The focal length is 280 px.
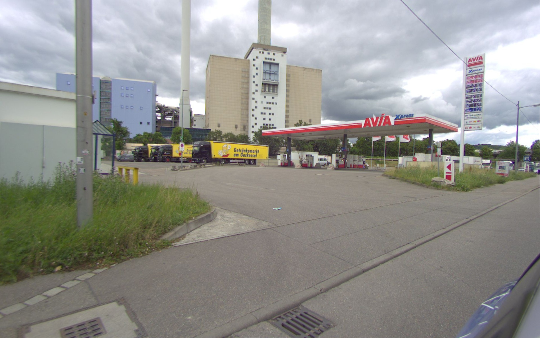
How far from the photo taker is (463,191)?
1423 centimetres

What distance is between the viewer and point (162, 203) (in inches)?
220

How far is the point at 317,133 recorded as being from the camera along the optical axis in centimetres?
4024

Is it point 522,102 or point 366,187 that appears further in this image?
point 522,102

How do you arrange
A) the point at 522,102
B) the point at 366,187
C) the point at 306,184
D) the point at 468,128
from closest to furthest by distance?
the point at 366,187 < the point at 306,184 < the point at 468,128 < the point at 522,102

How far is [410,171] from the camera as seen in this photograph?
20.2m

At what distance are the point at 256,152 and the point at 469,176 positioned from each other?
41677mm

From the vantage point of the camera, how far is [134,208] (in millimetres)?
5160

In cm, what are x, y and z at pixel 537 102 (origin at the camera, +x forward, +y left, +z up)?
(2920, -2836, 635)

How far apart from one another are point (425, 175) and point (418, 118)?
35.1 ft

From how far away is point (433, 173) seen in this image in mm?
18346

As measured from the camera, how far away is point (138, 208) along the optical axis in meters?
5.17

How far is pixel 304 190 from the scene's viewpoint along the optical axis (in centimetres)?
1337

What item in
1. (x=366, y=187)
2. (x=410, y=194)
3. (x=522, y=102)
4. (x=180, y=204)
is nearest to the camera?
(x=180, y=204)

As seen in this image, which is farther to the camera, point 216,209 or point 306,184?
point 306,184

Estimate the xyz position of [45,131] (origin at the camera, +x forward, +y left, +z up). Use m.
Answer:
(8.02, 6.34, 0.94)

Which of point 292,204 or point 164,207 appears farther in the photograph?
point 292,204

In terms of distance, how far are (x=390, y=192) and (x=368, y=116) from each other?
62.1 feet

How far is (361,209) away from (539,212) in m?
6.06

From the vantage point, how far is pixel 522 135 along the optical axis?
30188mm

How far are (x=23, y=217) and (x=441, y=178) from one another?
1787 cm

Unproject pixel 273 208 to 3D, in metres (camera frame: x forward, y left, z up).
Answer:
(7.95, -0.20, -1.17)

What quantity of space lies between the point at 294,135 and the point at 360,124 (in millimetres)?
14312
